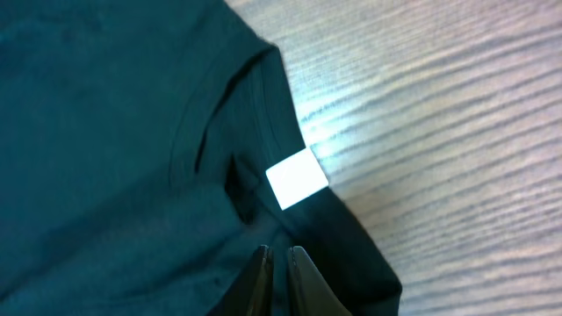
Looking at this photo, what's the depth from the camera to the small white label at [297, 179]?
About 18.9 cm
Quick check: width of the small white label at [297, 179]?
About 3.4 cm
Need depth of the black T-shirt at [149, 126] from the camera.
About 21.2 cm
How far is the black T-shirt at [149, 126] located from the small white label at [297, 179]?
About 11.7 cm
